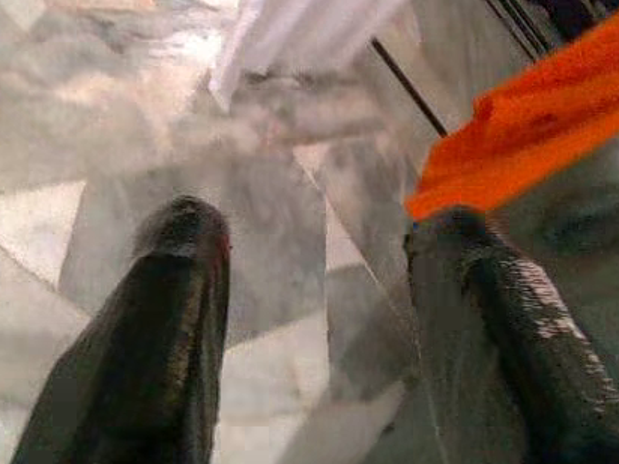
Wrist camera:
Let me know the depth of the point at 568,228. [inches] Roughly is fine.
41 inches
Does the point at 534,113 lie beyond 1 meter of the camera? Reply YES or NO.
NO
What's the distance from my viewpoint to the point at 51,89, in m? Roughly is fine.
0.88 meters
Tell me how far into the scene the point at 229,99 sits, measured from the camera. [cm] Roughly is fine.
109 centimeters
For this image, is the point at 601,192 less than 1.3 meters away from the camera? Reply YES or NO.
YES
